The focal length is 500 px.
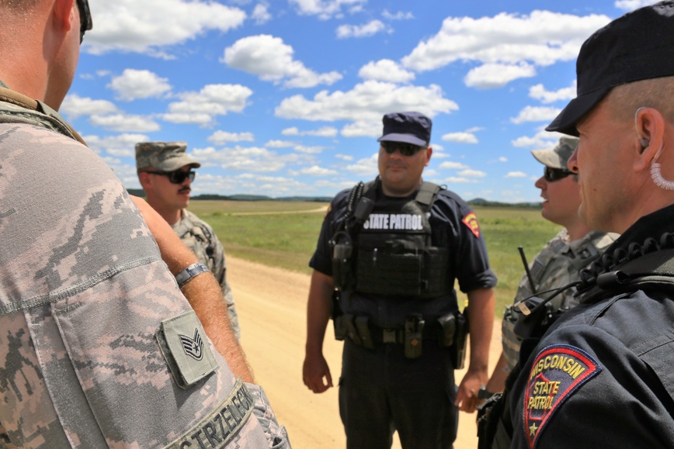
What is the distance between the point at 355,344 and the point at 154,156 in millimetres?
2686

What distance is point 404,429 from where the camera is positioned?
3.34 m

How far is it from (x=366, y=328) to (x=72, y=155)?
2632 millimetres

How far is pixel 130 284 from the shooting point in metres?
0.88

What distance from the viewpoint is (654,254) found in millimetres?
1230

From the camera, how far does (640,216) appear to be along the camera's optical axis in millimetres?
1365

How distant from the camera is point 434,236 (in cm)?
346

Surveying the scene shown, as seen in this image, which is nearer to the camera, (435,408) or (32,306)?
(32,306)

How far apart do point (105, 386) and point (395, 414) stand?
9.28 ft

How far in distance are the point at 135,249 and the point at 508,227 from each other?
50379 mm

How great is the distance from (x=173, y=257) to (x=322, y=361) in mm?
2730

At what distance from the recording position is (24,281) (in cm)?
82

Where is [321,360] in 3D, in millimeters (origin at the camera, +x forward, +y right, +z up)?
(3866, -118, -1069)

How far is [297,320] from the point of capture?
8.16m

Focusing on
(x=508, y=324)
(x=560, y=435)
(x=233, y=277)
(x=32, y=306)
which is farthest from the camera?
(x=233, y=277)

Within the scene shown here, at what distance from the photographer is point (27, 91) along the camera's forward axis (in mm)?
1155

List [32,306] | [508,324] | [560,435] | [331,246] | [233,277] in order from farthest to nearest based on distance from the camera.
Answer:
[233,277] → [331,246] → [508,324] → [560,435] → [32,306]

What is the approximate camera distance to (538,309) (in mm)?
1541

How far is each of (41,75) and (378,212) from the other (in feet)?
8.44

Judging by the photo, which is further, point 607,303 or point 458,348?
point 458,348

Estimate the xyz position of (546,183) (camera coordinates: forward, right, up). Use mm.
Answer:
(3490, 1470, 288)

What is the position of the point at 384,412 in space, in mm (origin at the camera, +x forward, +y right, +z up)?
(3389, 329, -1298)

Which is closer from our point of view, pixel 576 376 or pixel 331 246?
pixel 576 376
